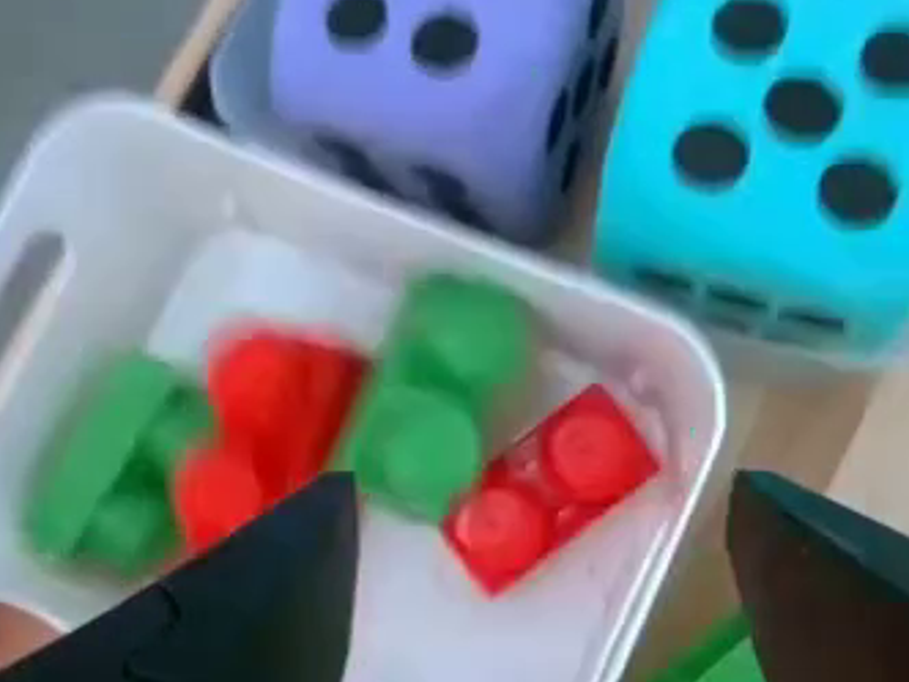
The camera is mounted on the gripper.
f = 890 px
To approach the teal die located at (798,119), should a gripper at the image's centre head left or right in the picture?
Right.
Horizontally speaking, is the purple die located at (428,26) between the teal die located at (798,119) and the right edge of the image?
No.
